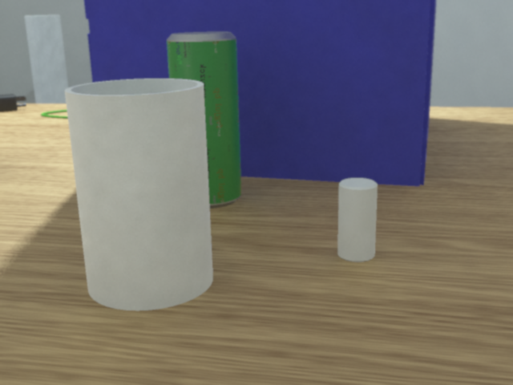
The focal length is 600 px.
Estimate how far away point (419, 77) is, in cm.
49.4
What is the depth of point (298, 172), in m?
0.548
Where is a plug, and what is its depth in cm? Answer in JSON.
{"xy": [10, 103], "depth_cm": 97.1}
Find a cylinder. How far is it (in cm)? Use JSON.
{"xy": [357, 219], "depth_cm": 36.0}
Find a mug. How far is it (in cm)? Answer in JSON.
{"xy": [142, 190], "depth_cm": 29.8}
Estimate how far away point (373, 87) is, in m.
0.507
